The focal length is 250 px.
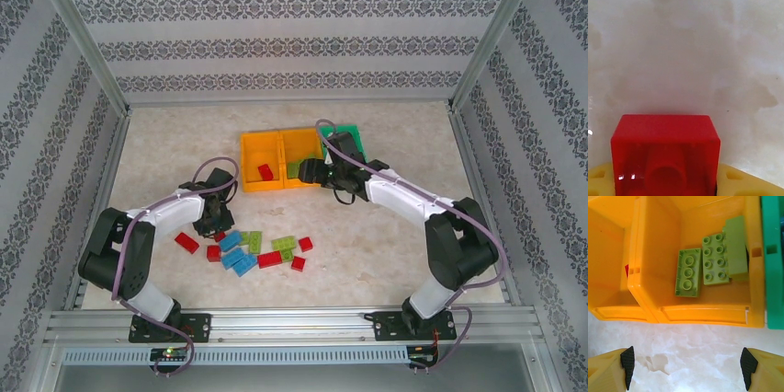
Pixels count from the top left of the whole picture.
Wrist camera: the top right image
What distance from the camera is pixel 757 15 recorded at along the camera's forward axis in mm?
87

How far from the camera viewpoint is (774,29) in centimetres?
8.9

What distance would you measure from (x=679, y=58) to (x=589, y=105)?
0.038 meters

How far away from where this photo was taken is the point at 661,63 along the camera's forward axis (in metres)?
0.089

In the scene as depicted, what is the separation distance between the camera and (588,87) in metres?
0.089

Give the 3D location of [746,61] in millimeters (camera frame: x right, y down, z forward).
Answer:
(22, -13, 91)

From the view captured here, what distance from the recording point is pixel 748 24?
3.45 inches

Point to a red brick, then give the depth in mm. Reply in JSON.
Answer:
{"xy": [665, 167], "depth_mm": 68}

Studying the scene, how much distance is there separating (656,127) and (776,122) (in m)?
0.049

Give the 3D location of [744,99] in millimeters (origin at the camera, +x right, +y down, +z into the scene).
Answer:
(22, 1, 96)

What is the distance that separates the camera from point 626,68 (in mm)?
88

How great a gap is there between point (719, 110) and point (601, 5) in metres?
0.057

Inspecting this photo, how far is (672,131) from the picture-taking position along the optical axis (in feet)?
0.249

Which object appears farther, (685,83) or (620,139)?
(685,83)

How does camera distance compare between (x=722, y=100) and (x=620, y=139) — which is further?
(x=722, y=100)

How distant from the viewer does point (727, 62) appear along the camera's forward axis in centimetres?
9.1
